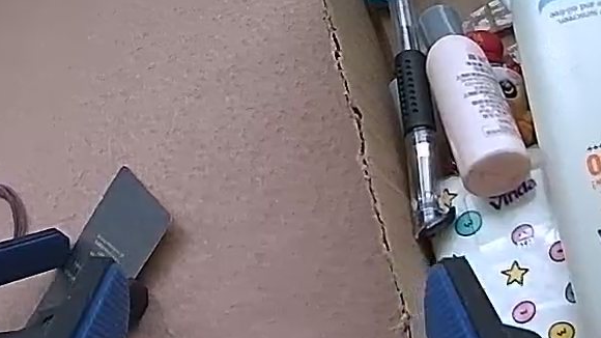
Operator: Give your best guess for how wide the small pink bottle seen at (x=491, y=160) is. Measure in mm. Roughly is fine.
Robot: approximately 19 mm
